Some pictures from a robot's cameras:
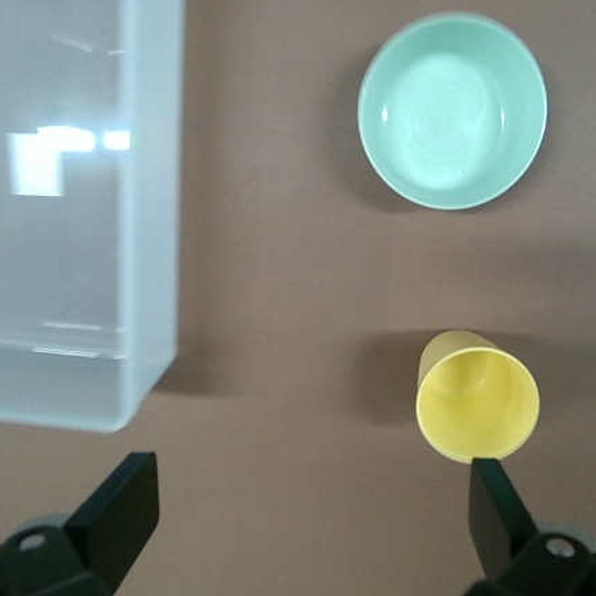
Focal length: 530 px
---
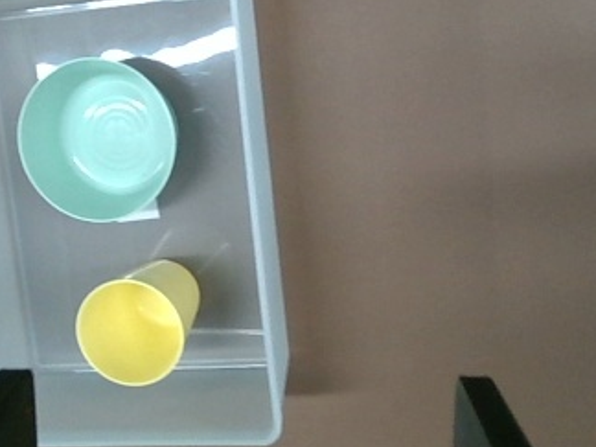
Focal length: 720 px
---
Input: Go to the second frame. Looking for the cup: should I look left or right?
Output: Left
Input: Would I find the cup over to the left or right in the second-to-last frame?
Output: Right
